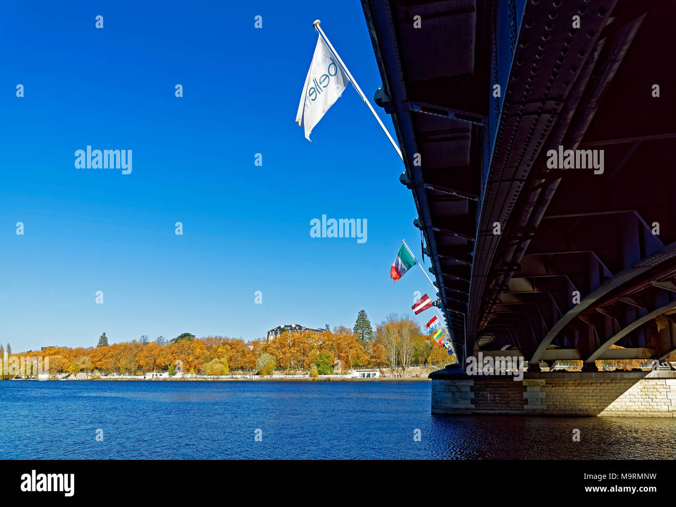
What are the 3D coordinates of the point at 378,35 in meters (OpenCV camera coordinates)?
(0.53, -2.84, 6.70)

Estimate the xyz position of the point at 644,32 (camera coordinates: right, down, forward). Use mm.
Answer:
(4409, -3177, 7401)

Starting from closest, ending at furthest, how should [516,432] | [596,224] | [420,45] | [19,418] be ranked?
[420,45] < [596,224] < [516,432] < [19,418]

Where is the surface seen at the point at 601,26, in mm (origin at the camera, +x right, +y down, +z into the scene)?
(2474, -2133, 4829)

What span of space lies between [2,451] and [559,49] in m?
37.2

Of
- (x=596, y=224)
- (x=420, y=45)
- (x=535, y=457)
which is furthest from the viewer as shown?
(x=535, y=457)

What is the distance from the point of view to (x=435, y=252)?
18.4 m

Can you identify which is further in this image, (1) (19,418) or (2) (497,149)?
(1) (19,418)

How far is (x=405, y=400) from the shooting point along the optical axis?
67802 millimetres

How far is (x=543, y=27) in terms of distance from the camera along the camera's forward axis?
16.0 ft

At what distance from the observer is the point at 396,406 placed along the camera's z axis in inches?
2245

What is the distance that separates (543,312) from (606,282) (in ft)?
40.2

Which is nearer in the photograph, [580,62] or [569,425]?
[580,62]

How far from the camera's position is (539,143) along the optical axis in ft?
25.4

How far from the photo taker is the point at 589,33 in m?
4.97

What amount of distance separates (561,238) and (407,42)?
1248 centimetres

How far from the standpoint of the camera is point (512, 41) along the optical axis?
5.39 m

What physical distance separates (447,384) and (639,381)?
42.6ft

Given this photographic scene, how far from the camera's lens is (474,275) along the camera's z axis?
57.3ft

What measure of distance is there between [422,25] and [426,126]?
10.5ft

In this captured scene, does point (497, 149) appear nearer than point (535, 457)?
Yes

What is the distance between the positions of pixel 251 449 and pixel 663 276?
22783 mm

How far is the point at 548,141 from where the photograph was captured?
807 centimetres
